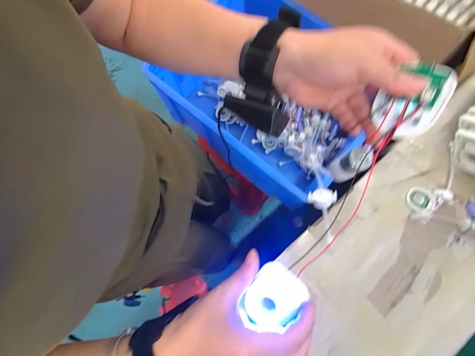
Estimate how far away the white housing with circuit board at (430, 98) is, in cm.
20.6
